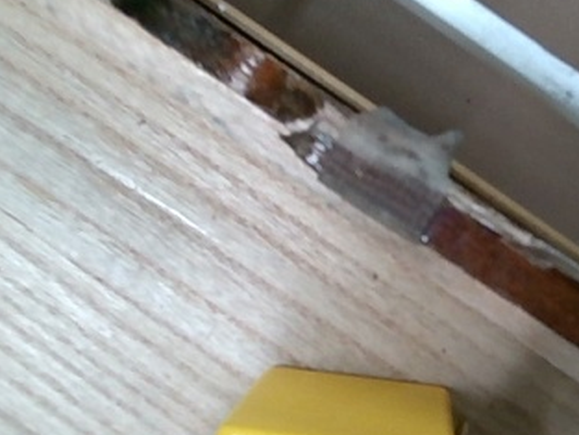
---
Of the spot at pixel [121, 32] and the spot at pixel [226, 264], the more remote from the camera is the spot at pixel [226, 264].
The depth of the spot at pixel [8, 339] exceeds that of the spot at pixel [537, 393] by 2.9 centimetres.
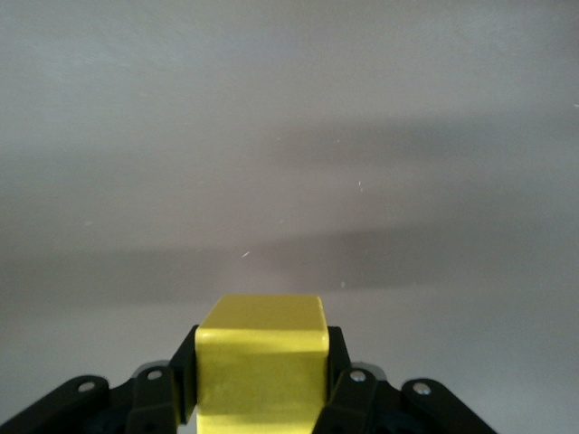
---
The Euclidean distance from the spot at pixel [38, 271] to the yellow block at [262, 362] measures 26.8 centimetres.
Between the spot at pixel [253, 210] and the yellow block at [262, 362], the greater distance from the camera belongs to the spot at pixel [253, 210].
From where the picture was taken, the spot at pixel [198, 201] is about 28.4 centimetres away.
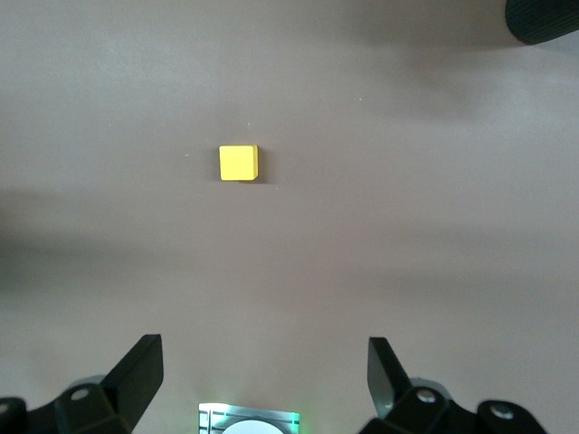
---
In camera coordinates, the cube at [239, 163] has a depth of 51.2 centimetres.
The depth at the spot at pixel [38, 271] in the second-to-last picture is 30.1 centimetres.
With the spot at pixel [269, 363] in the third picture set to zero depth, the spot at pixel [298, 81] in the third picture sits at -12.3 centimetres.
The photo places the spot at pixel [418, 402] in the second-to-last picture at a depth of 10.0 centimetres.
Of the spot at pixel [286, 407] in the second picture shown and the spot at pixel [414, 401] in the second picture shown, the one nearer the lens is the spot at pixel [414, 401] in the second picture shown.
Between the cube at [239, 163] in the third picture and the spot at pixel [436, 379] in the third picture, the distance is 52.4 centimetres.
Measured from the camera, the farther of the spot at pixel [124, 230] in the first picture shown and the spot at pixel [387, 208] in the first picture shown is the spot at pixel [124, 230] in the first picture shown.
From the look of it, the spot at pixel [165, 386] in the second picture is 10.9 centimetres from the camera.
